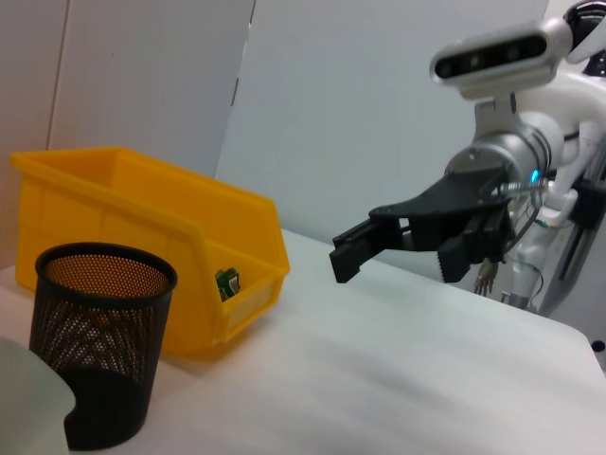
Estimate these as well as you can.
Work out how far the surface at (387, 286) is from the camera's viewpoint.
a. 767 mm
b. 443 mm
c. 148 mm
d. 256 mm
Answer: a
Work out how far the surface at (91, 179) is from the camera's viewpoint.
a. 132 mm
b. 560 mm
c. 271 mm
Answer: b
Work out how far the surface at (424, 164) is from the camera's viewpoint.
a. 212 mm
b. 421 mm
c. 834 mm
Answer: c
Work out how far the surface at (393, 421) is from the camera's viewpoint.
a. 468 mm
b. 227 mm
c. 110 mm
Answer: a
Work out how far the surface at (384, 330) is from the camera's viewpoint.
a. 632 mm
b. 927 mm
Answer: a
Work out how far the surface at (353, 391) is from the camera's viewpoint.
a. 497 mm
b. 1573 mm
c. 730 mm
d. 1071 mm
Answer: a
